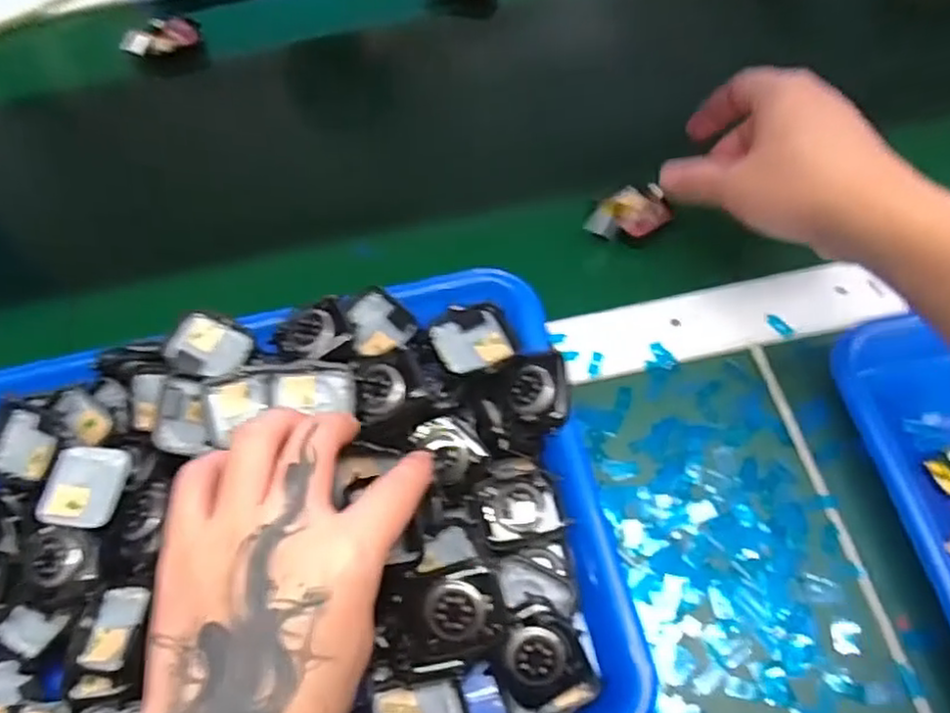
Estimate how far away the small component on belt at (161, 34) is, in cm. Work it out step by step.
Edges: (120, 45), (200, 31)
Actual size ≈ 6.4 cm
Apparent size = √((200 - 120)² + (45 - 31)²) = 81 px
Focal length ≈ 690 px
Depth = focal length × actual size / apparent size = 690 × 6.4 / 81 = 54.5 cm
